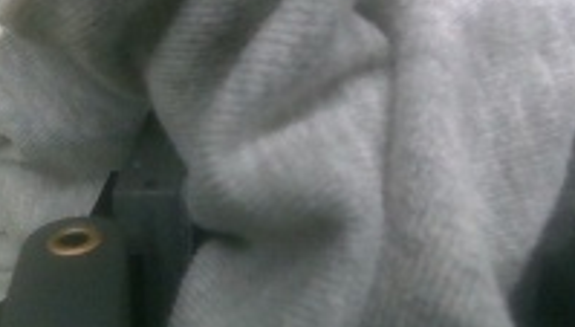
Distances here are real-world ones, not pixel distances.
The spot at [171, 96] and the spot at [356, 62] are 2.2 cm apart.
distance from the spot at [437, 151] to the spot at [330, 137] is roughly 1.1 cm
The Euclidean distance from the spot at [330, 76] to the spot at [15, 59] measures 4.5 cm.
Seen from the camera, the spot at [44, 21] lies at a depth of 7.2 cm.
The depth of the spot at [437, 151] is 6.5 cm.
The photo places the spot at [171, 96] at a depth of 7.3 cm.
